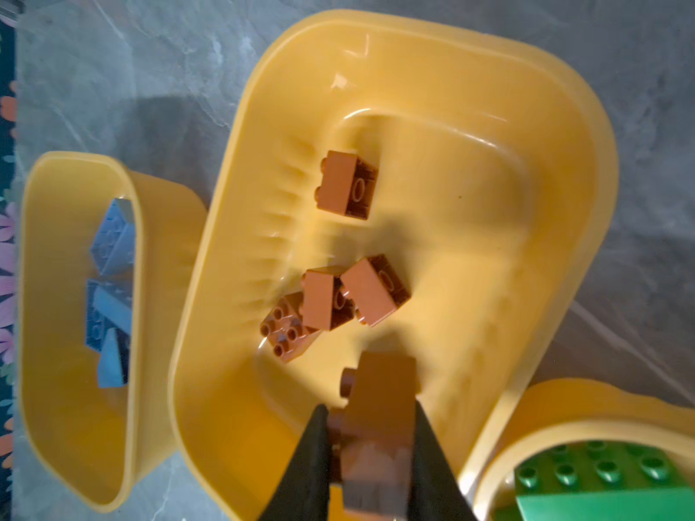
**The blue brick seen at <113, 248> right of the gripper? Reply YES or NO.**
NO

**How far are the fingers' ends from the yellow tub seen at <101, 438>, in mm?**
316

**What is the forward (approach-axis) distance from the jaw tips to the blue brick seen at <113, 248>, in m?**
0.18

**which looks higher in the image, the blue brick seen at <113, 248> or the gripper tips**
the blue brick seen at <113, 248>

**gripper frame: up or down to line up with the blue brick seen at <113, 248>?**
down

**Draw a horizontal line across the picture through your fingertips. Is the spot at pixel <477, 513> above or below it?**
below

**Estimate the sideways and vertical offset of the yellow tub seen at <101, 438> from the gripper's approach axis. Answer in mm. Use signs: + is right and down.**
-237, 178

